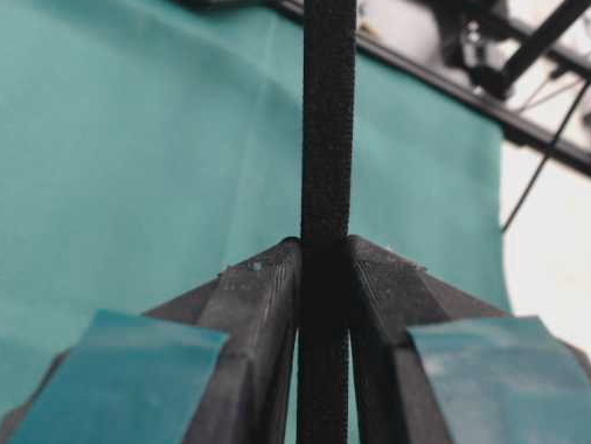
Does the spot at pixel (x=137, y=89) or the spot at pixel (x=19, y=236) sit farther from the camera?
spot at pixel (x=137, y=89)

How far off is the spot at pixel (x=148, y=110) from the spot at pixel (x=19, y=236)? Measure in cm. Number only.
14.4

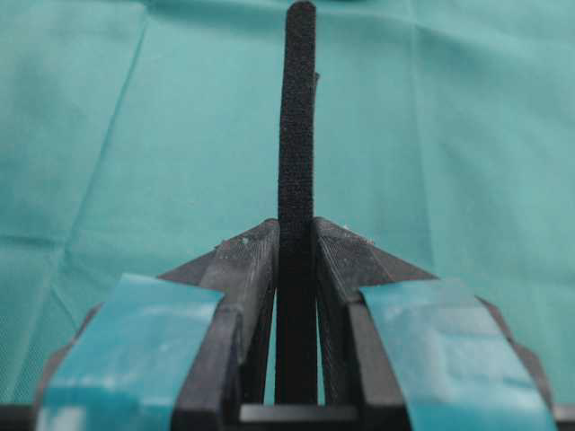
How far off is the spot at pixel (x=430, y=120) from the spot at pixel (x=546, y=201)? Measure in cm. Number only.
11.3

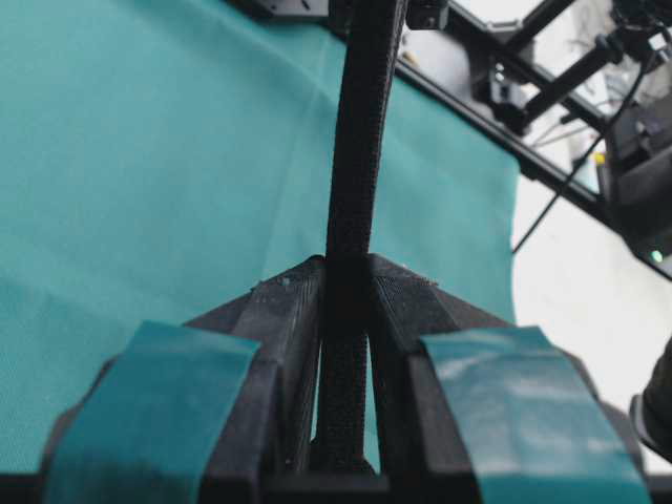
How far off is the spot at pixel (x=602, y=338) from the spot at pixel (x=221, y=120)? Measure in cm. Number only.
63.9

